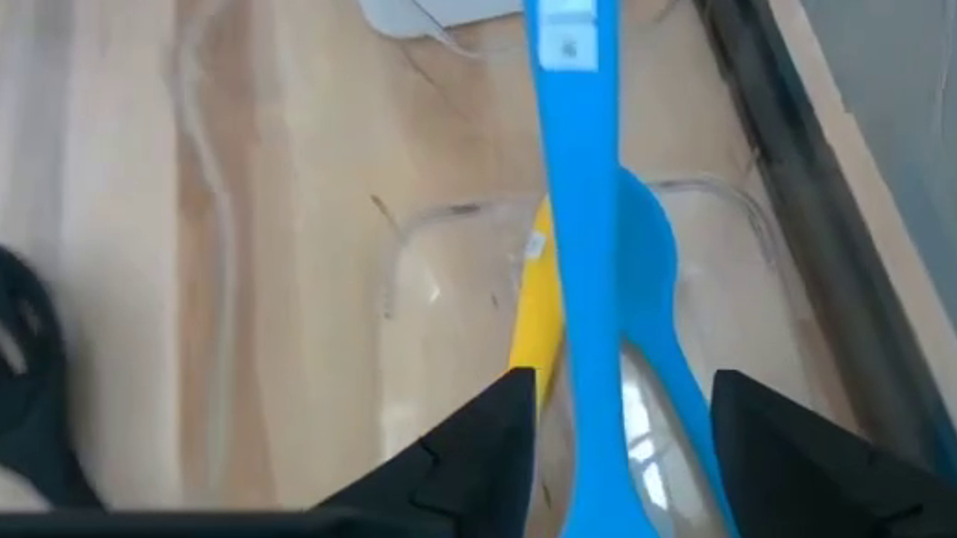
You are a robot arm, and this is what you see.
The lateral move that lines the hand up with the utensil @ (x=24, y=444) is 7.3 inches left.
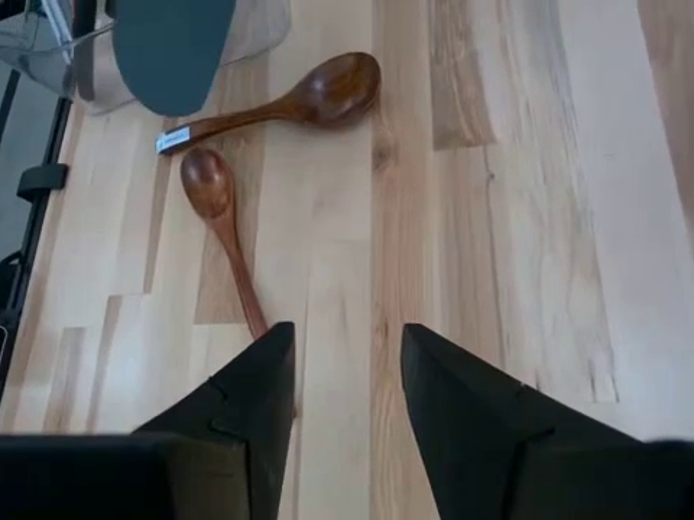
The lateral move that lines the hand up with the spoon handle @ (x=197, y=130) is 4.0 inches left.
